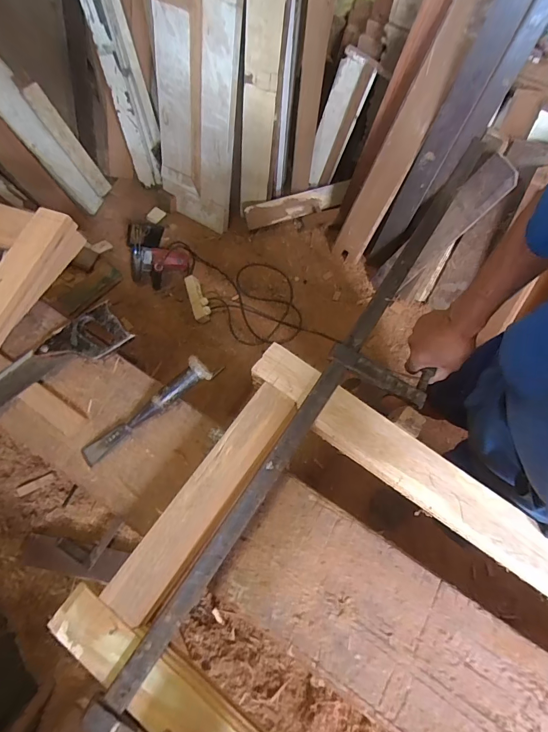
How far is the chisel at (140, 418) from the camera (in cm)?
61.4
